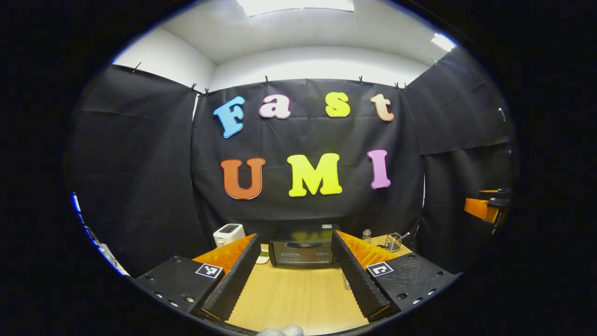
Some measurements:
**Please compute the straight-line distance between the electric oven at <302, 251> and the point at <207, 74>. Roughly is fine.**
189 cm

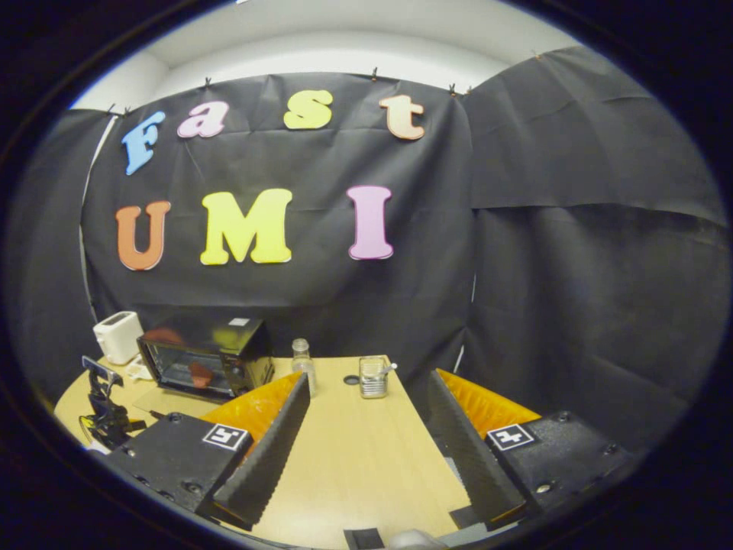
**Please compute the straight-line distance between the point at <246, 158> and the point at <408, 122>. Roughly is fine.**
68 cm

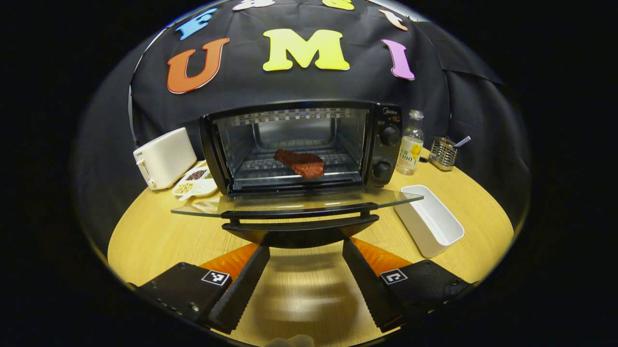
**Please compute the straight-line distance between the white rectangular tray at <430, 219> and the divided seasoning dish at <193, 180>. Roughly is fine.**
55 cm

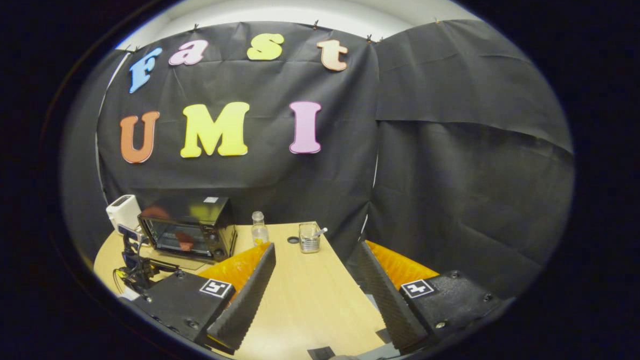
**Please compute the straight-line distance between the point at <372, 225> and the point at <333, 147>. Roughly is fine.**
60 cm

